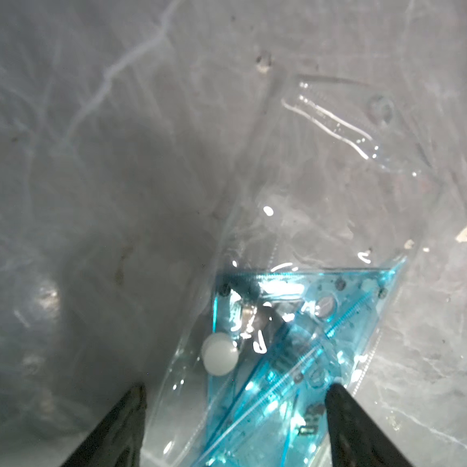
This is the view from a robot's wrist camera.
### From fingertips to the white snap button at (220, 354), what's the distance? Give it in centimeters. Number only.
1.6

